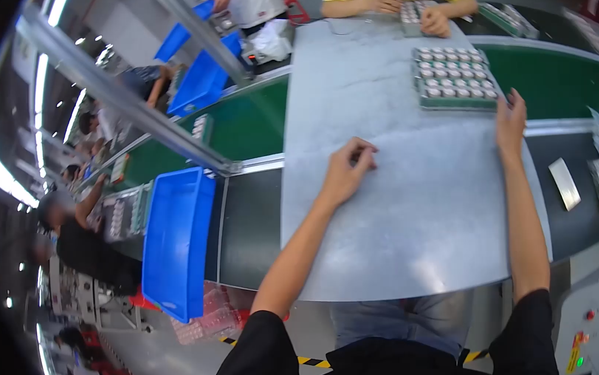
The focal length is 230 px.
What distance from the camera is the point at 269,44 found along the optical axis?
2.194ft

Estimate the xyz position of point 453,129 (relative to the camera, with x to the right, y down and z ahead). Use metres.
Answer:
(0.309, -0.116, 0.370)

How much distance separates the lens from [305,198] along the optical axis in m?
0.47

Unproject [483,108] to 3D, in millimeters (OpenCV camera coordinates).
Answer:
(377, -163, 334)

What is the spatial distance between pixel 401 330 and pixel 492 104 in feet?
1.83

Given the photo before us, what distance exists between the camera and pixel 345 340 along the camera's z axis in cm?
46.6

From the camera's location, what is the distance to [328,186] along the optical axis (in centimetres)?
39.5

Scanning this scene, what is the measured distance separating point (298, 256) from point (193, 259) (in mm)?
318

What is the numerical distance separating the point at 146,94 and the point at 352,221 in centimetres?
170.7

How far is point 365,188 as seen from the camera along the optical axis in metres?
0.42

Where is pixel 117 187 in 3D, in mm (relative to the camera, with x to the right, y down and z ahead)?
(-1268, 20, 1190)

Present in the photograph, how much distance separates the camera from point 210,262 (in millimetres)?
560

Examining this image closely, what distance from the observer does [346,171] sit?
1.258ft

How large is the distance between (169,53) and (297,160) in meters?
0.85

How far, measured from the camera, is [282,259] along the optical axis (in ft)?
1.25

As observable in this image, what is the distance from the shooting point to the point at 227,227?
22.85 inches
